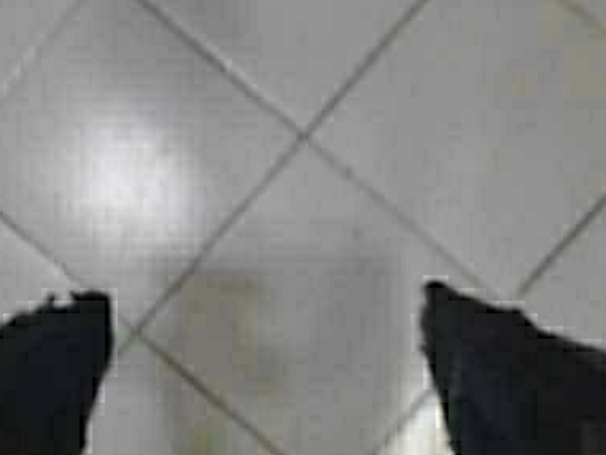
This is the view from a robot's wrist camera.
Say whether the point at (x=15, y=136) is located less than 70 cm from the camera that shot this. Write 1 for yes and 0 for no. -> 0
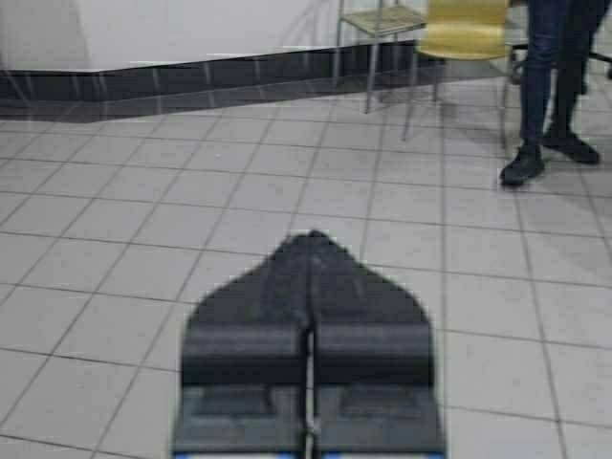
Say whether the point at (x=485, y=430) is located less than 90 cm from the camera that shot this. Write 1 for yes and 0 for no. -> 0
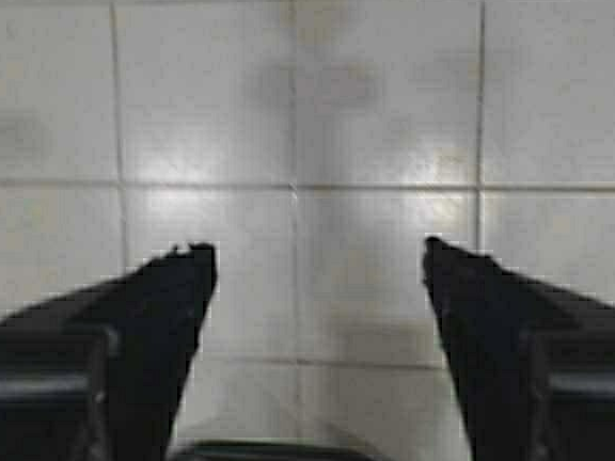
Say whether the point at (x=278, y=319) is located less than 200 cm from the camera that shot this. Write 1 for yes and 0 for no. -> 1
